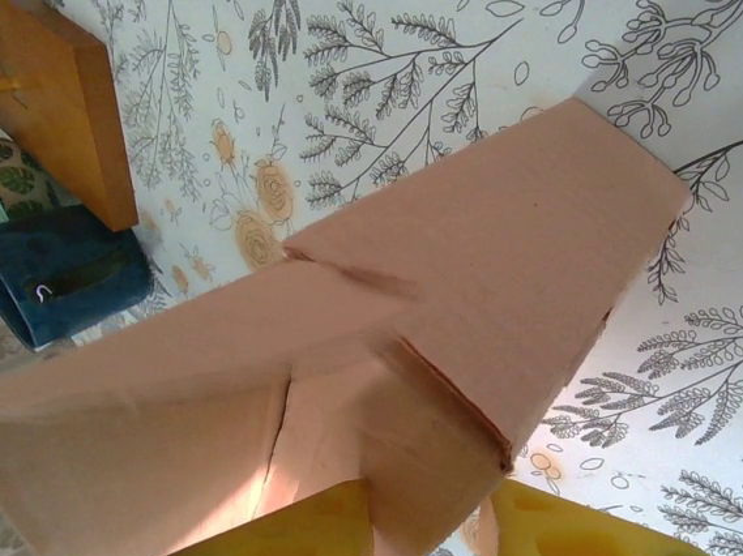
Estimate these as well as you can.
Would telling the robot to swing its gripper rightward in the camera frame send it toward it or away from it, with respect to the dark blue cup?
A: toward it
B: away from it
B: away from it
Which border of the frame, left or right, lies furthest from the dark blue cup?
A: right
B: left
A: right
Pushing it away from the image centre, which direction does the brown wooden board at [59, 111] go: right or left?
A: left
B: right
A: left
